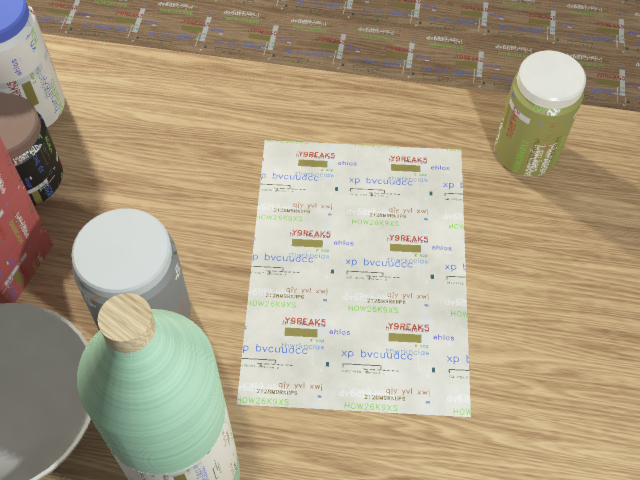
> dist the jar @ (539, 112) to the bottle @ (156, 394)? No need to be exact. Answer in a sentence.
My estimate is 484 mm.
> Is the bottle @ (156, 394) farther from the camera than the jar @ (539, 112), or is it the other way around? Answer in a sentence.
I think the jar.
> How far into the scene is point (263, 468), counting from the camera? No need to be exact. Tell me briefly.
Roughly 770 mm.
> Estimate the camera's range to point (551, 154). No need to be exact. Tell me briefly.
Looks like 897 mm.
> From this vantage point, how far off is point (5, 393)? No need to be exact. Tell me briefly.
Roughly 798 mm from the viewpoint.
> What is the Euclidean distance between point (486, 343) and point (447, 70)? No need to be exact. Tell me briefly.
Around 1221 mm.
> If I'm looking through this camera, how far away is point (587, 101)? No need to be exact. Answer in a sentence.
It's about 1911 mm away.
